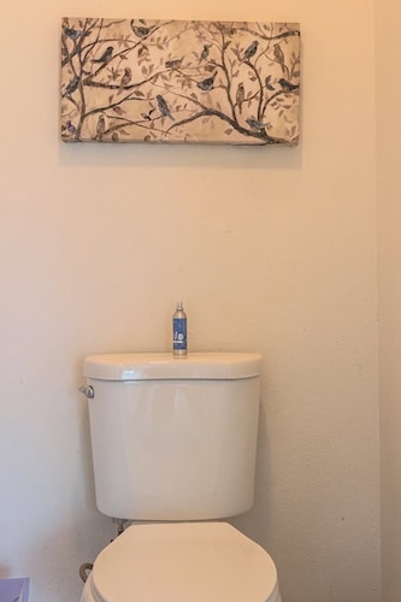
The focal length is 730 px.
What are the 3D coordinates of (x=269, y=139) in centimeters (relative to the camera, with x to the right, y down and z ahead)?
(17, -40, 186)

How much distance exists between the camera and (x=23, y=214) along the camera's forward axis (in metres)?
1.88

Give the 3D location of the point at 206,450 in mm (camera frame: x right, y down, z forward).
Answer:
(14, 346, 1669)

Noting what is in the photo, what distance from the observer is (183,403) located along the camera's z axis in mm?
1665

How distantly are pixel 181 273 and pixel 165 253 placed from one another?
0.21 ft

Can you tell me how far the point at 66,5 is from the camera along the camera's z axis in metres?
1.90

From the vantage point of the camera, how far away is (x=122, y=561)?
1365 millimetres

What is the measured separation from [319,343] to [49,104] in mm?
910

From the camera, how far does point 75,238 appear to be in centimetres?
188

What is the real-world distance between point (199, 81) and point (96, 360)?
29.0 inches

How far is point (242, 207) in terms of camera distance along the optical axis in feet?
6.22

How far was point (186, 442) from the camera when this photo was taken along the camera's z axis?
1.66m

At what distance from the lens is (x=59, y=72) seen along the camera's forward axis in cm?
188

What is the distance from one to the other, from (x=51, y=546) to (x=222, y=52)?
132 cm

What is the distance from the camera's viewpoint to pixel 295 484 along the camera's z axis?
1.89 m

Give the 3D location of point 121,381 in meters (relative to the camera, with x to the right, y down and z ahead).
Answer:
(-0.18, 0.18, 1.66)

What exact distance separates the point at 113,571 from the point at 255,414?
55 centimetres

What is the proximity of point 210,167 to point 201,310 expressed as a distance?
361mm
